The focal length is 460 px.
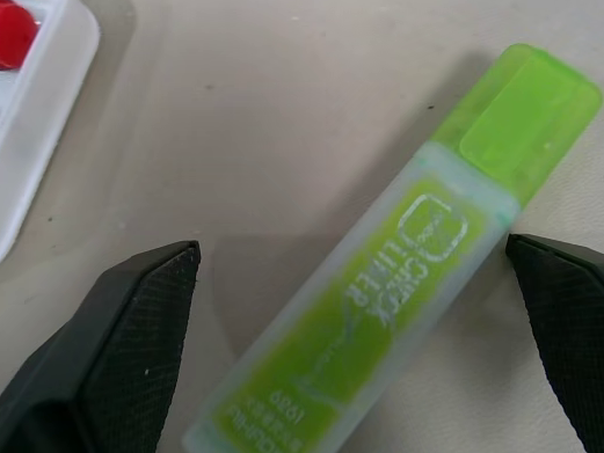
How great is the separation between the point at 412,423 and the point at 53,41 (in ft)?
0.393

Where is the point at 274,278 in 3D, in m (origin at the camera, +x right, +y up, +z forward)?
(-0.006, -0.012, 0.105)

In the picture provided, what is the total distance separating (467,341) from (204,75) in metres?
0.093

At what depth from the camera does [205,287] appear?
0.106m

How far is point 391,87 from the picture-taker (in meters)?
0.115

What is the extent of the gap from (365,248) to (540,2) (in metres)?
0.086

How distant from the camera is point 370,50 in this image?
0.389 feet

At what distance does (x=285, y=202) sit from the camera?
0.109 m

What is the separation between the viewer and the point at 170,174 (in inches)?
4.54

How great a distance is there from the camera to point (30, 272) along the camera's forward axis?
11.1cm

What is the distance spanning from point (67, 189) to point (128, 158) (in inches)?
0.65

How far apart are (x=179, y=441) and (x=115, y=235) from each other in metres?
0.049

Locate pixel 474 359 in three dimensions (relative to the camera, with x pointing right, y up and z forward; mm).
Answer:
(37, -28, 96)

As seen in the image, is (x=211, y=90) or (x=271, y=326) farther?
(x=211, y=90)

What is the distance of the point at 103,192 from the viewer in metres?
0.115

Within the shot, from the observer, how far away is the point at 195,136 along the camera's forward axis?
117mm

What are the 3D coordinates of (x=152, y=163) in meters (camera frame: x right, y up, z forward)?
(-0.038, 0.016, 0.116)

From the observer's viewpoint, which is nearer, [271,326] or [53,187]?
[271,326]

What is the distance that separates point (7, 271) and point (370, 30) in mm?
109

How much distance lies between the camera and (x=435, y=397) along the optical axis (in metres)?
0.095
